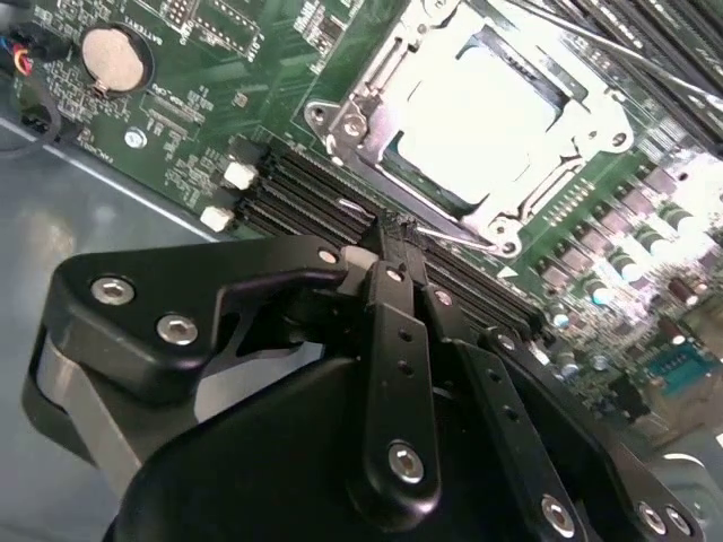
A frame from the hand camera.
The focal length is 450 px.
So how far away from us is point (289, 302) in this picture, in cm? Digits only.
11
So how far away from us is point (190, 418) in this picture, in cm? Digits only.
7
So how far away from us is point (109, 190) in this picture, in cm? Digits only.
17
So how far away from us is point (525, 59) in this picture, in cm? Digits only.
15
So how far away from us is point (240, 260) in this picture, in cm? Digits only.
9
